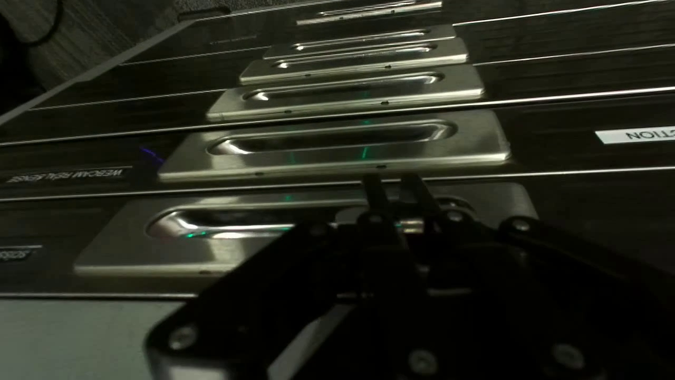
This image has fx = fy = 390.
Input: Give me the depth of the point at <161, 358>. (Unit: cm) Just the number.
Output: 7.4
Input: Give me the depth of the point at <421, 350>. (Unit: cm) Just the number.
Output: 6.8
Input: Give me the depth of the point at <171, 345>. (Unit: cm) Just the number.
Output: 7.6
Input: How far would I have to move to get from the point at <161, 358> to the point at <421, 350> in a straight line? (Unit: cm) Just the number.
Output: 4.9
